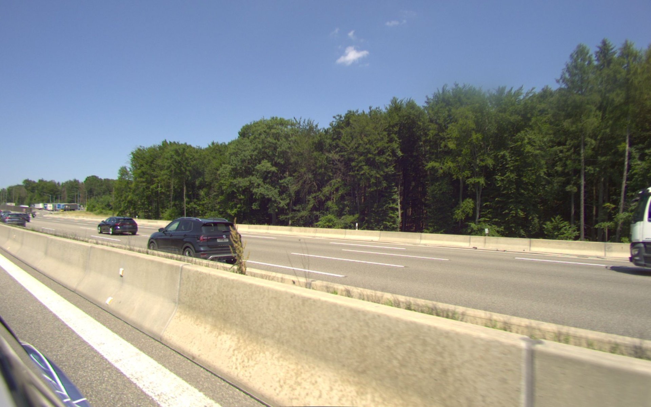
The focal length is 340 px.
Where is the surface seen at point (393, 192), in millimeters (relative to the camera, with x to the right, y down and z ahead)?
(12552, -1705, 58282)

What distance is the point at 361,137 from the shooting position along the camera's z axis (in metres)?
59.3

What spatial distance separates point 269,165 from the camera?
63.5m

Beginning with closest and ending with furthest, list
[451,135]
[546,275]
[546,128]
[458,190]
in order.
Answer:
[546,275], [546,128], [451,135], [458,190]

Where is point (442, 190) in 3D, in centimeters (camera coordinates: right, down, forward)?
(1835, -178, 5084)

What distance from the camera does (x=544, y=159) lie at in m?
43.7

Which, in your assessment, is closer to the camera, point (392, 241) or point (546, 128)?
point (392, 241)

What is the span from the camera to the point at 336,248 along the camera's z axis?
20.8 meters

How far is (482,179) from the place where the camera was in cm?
4688

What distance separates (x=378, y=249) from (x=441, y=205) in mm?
35444

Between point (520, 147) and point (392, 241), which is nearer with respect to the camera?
point (392, 241)

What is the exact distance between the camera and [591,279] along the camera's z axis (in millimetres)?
10084

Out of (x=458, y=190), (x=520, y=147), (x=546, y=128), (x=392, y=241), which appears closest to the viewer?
(x=392, y=241)

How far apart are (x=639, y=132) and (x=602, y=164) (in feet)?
16.4

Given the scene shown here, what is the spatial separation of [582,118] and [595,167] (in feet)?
36.2

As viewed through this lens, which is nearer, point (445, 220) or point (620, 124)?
point (620, 124)

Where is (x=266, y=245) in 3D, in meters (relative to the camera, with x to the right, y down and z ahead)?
(-1.44, 1.11, 9.04)

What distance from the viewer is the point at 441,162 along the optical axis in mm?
50174

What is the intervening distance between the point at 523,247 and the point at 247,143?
2182 inches

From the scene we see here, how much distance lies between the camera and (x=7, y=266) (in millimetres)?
8883

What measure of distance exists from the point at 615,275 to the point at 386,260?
7.62 m

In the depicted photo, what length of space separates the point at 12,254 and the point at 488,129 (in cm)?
5076

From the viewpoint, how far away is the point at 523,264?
46.5 ft
